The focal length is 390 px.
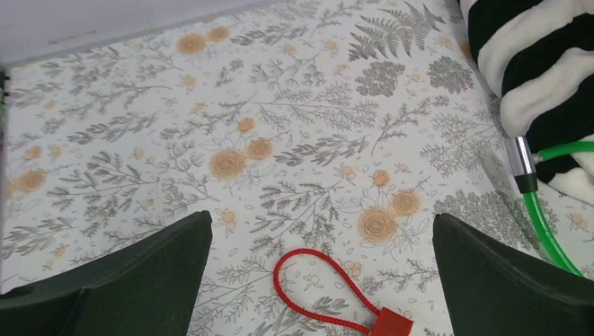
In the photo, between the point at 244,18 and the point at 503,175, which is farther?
the point at 244,18

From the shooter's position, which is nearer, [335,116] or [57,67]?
[335,116]

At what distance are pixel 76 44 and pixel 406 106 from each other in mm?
465

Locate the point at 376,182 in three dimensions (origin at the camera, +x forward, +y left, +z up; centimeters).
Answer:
(42.3, -8.8, -1.6)

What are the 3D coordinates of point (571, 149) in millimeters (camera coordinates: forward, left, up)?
(382, -289, 20)

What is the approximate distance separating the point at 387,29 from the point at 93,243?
45.0 cm

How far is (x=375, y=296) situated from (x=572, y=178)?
24.8 centimetres

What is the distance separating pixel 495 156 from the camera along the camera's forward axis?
42.6cm

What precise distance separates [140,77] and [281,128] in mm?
206

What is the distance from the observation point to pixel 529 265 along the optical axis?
3.47 inches

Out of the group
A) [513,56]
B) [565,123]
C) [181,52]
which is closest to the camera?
[565,123]

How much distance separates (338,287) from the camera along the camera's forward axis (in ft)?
1.22

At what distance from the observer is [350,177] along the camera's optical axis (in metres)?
0.43

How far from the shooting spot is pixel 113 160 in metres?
0.46

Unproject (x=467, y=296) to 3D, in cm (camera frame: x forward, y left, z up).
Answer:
(11.0, -5.0, -3.8)

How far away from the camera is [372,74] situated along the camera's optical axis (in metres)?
0.50

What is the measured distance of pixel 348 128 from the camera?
0.46 meters

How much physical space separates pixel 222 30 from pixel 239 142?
0.19 metres

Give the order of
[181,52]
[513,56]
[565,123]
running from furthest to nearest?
[181,52] > [513,56] > [565,123]

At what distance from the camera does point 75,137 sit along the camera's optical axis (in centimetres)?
48.3

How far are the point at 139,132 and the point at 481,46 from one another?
43.5 cm

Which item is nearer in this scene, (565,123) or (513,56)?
(565,123)

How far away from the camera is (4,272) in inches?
16.17
